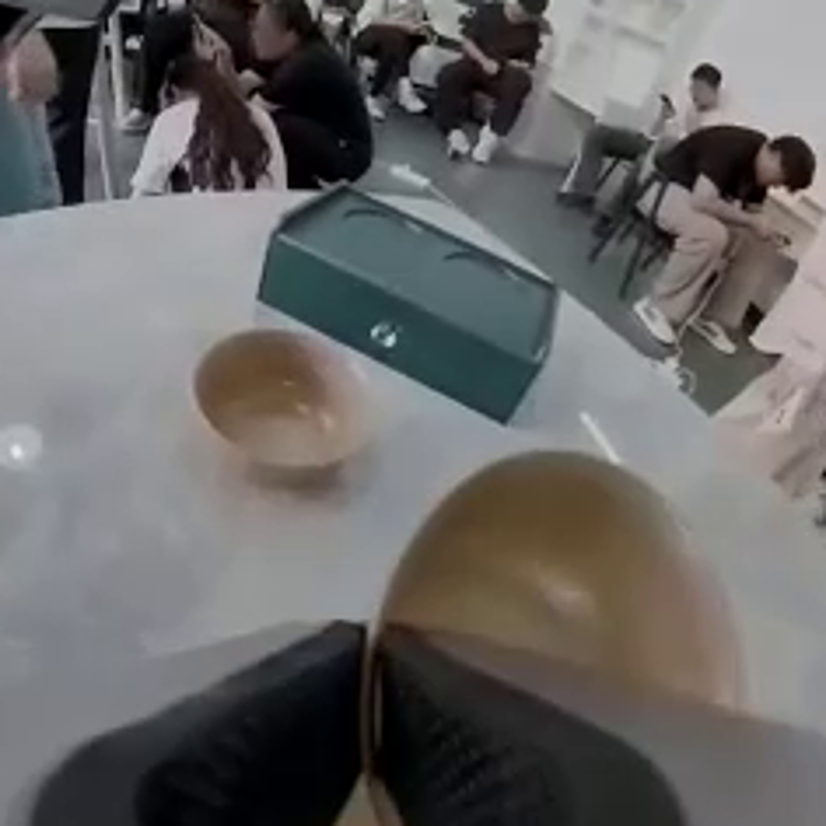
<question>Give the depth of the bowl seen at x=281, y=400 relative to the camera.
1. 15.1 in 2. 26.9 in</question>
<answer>1</answer>
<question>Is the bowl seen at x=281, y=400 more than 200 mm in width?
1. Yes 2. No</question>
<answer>2</answer>
